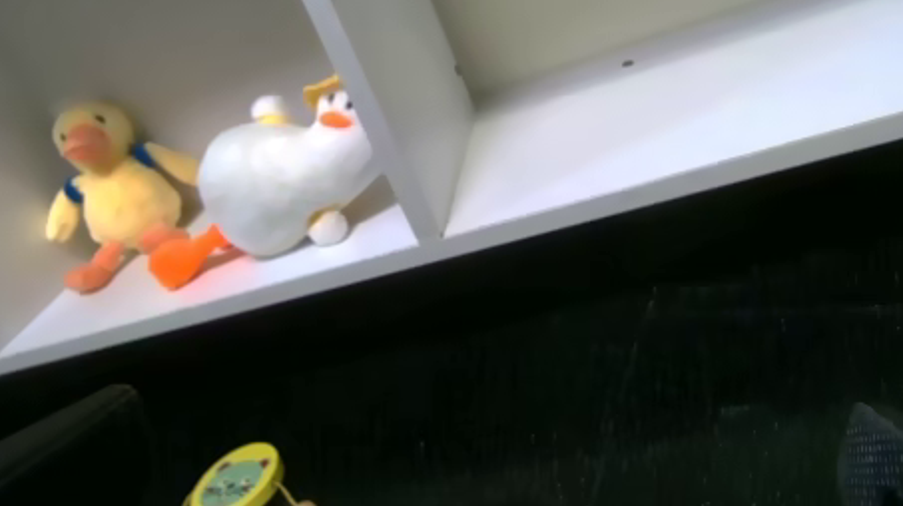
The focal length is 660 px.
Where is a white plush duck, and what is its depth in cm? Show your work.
Pixel: (284, 172)
Opposite edges: (236, 129), (274, 253)
Span in the image = √((274 - 236)² + (253 - 129)²) = 130 px
Real span ≈ 7.2 cm
Depth = focal length · real span / span in the image = 660 · 7.2 / 130 = 36.6 cm
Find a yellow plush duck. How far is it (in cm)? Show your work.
Pixel: (124, 192)
Opposite edges: (117, 270), (126, 117)
Span in the image = √((126 - 117)² + (270 - 117)²) = 153 px
Real span ≈ 10.8 cm
Depth = focal length · real span / span in the image = 660 · 10.8 / 153 = 46.6 cm
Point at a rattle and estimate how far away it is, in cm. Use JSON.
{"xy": [238, 485], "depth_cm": 33.9}
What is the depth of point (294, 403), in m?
0.41
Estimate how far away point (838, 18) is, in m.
0.37
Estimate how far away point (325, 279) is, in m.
0.34
